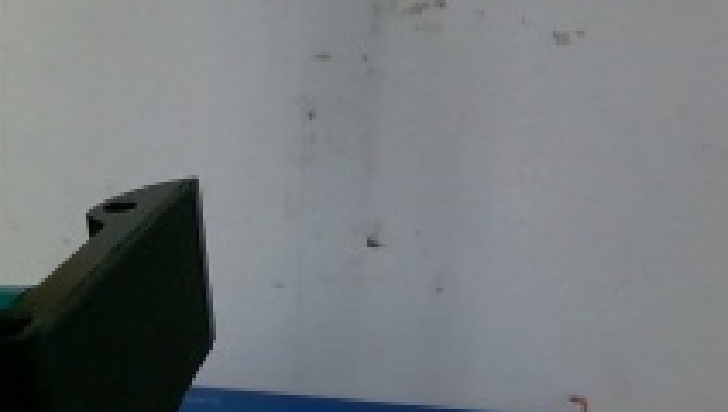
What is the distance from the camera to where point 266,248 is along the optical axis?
1.364ft

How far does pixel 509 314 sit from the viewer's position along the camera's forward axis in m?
0.384

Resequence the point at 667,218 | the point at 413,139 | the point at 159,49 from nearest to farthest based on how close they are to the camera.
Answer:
the point at 667,218, the point at 413,139, the point at 159,49

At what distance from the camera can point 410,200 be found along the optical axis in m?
0.394

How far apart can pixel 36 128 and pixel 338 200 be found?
18.4cm

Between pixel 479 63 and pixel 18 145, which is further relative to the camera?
pixel 18 145

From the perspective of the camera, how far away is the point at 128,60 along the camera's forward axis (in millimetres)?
431

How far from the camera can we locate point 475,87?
1.257ft

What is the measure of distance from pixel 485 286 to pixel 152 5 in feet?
0.788

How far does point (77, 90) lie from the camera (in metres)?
0.440

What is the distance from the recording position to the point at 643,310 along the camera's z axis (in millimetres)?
367

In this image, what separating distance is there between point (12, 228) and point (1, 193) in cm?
2.1

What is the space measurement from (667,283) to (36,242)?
1.159 ft

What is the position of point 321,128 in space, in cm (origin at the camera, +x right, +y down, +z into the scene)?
(-2.2, -4.2, 40.5)

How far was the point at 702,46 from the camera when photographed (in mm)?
354

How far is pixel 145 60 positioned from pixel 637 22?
266 millimetres

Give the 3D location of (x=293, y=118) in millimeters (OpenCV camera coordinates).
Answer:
(-37, -47, 408)

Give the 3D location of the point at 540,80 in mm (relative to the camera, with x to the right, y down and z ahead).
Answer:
(91, -64, 375)

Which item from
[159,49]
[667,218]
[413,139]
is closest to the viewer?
[667,218]

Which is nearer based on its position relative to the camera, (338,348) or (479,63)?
(479,63)

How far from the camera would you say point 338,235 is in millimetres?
405

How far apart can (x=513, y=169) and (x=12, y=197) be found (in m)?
0.290

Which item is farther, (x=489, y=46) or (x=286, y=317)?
(x=286, y=317)
